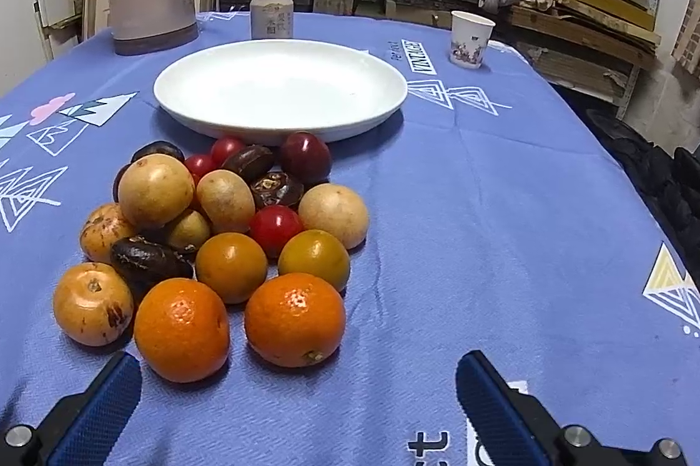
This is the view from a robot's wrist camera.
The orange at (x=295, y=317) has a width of 4.5 centimeters.
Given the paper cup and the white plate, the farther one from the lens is the paper cup.
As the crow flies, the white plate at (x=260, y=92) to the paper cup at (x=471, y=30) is 35.7 centimeters.
